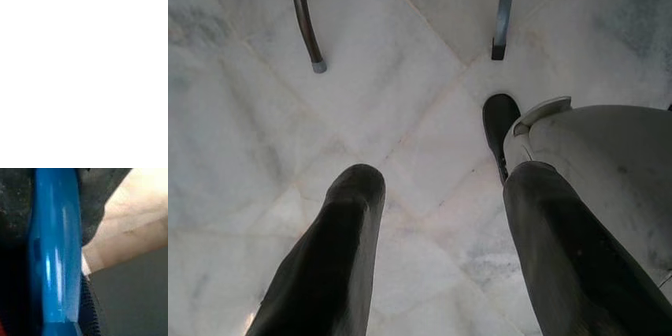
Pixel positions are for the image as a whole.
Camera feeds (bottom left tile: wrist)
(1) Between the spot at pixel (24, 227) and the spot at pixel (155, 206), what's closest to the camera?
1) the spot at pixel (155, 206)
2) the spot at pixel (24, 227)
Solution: 2)
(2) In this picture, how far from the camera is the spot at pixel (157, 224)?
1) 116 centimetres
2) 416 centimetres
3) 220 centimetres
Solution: 1)
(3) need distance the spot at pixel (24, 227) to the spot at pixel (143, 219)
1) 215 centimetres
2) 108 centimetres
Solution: 2)
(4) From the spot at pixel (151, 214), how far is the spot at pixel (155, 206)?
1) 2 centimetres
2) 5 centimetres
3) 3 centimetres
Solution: 3)
